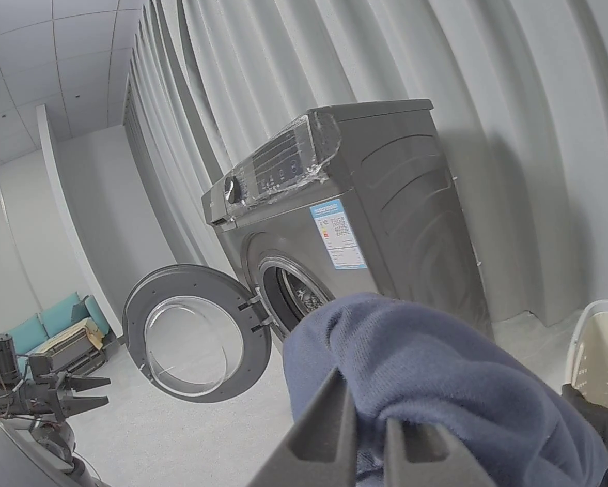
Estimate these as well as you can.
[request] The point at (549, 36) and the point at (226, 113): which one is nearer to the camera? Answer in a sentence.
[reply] The point at (549, 36) is nearer.
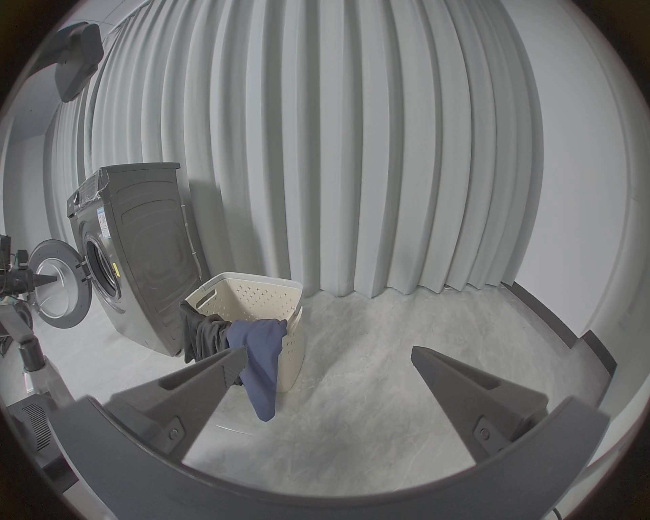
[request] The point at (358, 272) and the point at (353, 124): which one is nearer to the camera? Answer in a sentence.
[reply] The point at (353, 124) is nearer.
